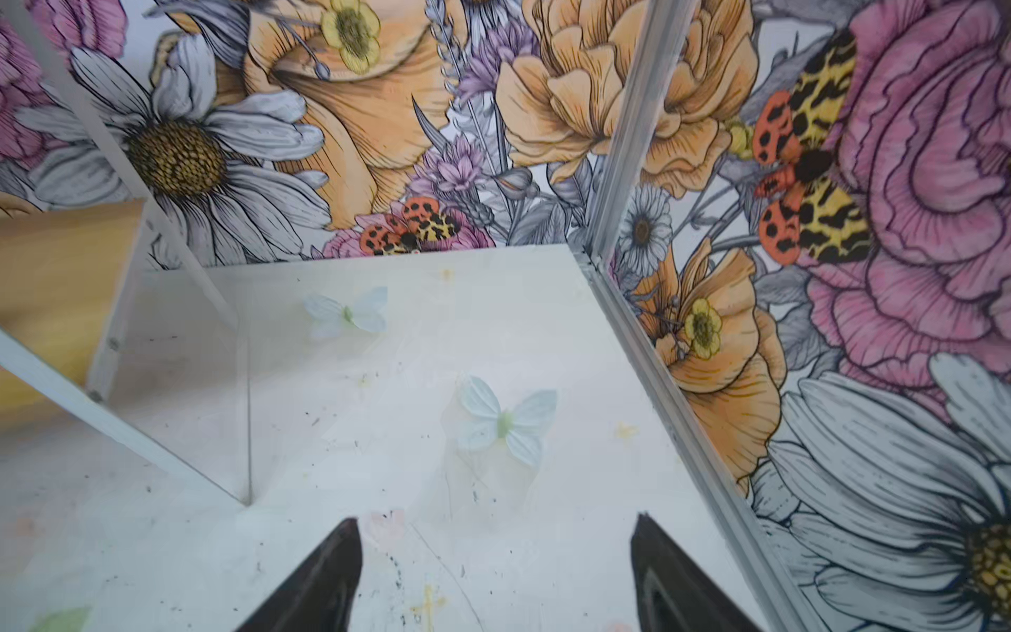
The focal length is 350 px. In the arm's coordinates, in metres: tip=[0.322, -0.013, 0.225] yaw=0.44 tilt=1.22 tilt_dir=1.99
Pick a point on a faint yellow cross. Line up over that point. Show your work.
Faint yellow cross: pixel (423, 611)
Spot straight below the gripper: (477, 631)
Gap right in the image ≈ -0.040 m
Gap up in the image ≈ 0.011 m
Image right, in the arm's axes = (cos(yaw), sin(yaw)) = (cos(0.44), sin(0.44)) = (0.905, 0.426)
Image up, in the arm's axes = (-sin(yaw), cos(yaw)) = (-0.426, 0.905)
Move = gap right · image right + gap up · image up = -0.040 · (0.905, 0.426) + 0.011 · (-0.426, 0.905) = (-0.041, -0.007) m
New position = tip + move = (0.322, -0.013) + (-0.041, -0.007) = (0.281, -0.020) m
Length of the move = √((-0.041)² + (-0.007)²) = 0.042 m
Already lined up (within 0.02 m)? 0.042 ≥ 0.02, so no
